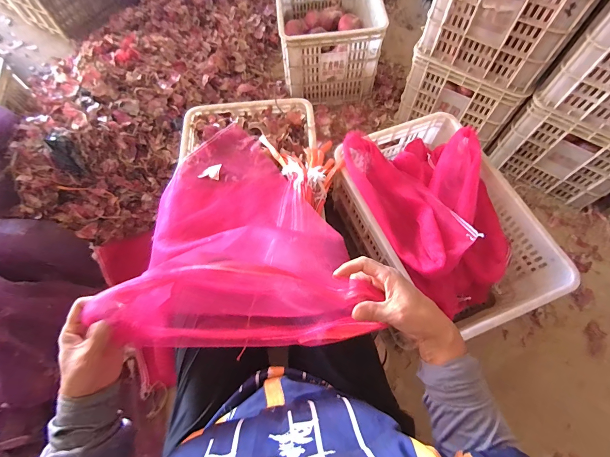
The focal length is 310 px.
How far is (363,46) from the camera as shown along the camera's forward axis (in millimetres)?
1058

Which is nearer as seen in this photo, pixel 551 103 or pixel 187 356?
pixel 187 356

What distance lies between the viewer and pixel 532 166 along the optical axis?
989 millimetres

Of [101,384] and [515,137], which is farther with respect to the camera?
[515,137]

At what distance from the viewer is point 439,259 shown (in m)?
0.631

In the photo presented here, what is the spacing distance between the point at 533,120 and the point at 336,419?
3.221ft

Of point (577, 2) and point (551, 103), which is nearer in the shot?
point (577, 2)

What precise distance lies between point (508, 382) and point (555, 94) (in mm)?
775

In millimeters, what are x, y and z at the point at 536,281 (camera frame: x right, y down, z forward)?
(559, 128, 743)

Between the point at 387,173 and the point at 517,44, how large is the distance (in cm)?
47.1

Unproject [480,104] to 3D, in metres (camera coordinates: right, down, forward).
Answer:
(0.541, -0.381, 0.949)

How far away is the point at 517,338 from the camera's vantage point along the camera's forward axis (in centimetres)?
86.0

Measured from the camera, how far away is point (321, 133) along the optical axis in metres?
1.166

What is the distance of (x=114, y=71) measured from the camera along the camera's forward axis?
1.020 meters

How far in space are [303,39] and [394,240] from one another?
29.84 inches

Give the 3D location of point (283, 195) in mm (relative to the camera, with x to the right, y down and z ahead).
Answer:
(-51, -79, 729)

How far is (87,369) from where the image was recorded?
358 mm

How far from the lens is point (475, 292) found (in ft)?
2.355

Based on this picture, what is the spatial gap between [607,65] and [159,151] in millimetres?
1179

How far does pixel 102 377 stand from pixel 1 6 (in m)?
2.224

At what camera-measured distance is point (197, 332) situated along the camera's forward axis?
0.410 metres

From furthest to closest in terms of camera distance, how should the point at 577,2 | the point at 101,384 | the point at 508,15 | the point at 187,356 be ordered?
the point at 508,15 > the point at 577,2 > the point at 187,356 > the point at 101,384

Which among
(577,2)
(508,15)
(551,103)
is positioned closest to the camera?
(577,2)
